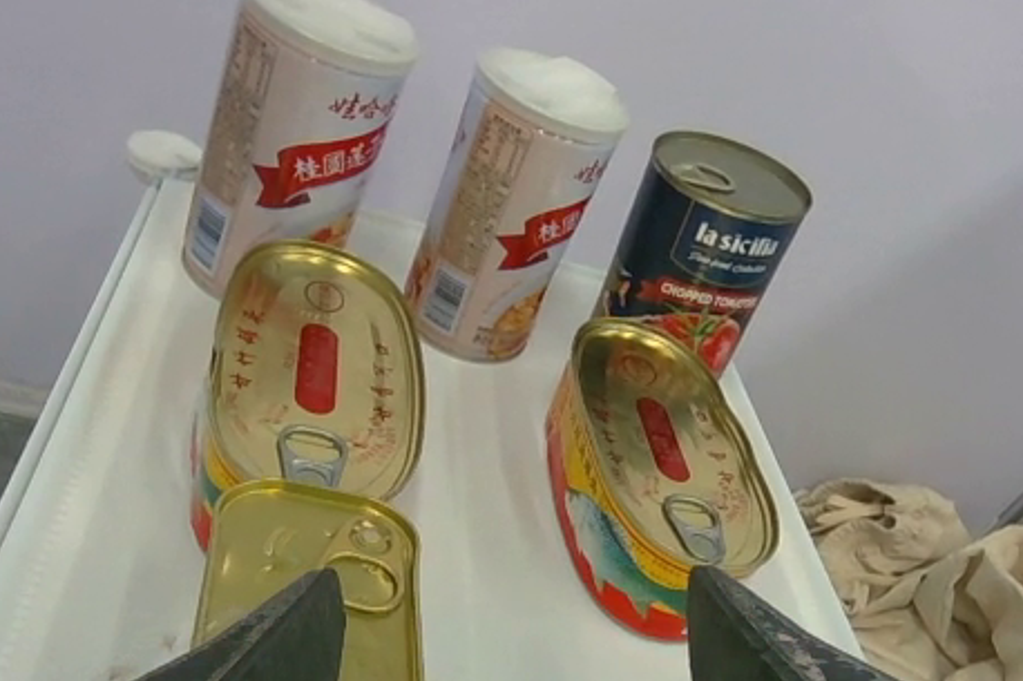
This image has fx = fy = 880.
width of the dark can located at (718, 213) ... 68 millimetres
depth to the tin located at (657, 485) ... 319 millimetres
